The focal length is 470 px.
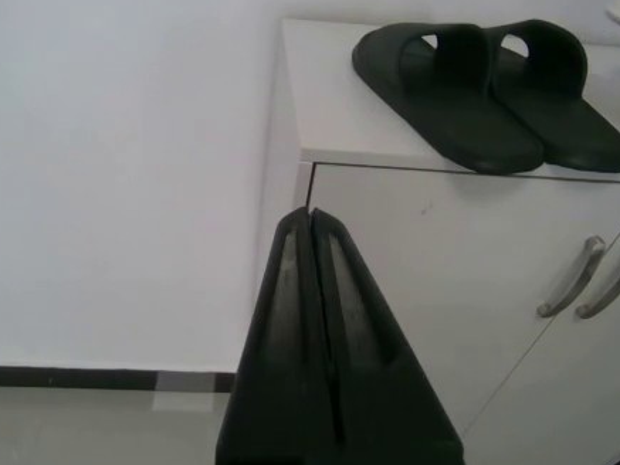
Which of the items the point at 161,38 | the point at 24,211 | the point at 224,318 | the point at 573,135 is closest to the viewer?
the point at 573,135

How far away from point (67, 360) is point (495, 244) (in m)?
0.829

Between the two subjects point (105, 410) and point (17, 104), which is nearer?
point (17, 104)

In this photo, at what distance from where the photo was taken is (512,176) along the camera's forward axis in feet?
1.099

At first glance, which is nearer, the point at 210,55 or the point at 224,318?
the point at 210,55

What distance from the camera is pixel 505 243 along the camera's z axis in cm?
37.9

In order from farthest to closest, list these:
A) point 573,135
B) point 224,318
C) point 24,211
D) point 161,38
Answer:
point 224,318
point 24,211
point 161,38
point 573,135

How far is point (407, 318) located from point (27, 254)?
23.57 inches

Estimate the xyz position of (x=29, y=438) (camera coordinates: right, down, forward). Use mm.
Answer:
(-540, 397, 831)

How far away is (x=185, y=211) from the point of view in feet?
2.203

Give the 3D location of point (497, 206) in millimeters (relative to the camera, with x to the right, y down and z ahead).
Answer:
(136, -19, 351)

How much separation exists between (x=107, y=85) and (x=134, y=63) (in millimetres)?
46

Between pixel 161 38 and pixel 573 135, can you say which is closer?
pixel 573 135

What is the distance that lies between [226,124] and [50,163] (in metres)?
0.249

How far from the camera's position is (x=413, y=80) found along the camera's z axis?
36.8 centimetres

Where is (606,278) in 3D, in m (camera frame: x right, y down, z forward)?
(0.259, 0.041, 0.424)

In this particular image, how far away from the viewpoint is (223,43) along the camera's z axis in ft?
1.772

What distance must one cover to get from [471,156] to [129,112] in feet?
1.449

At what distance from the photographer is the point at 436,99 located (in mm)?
348

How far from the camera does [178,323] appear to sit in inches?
32.61

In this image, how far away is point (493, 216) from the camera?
357mm

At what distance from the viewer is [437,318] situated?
433mm

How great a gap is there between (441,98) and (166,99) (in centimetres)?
35.8
